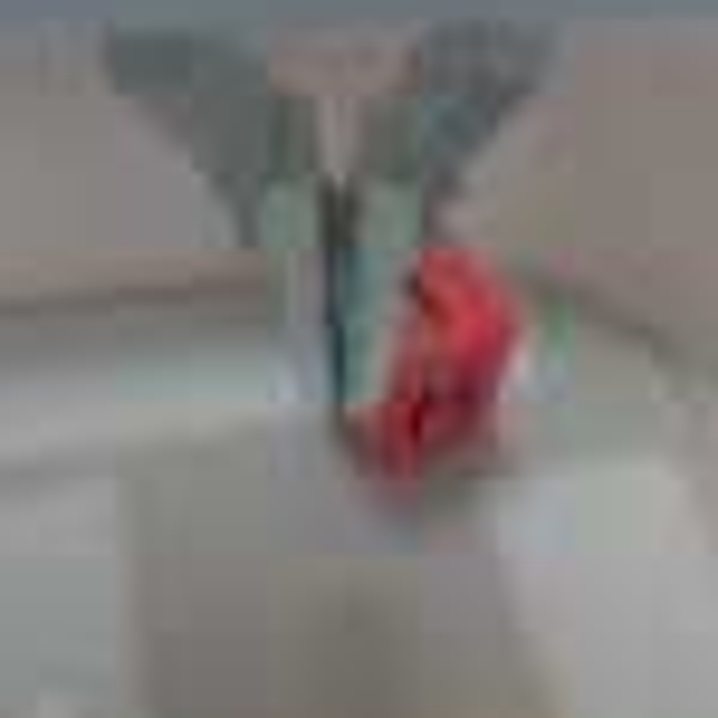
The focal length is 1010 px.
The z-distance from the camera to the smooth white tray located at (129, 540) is 21.7 cm.
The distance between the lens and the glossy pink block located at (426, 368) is 21.4 cm.
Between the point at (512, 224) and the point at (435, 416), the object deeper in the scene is the point at (512, 224).
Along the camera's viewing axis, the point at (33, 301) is 25.2 cm out.
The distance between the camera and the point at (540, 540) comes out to 22.9 cm.
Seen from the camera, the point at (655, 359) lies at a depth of 26.8 cm.
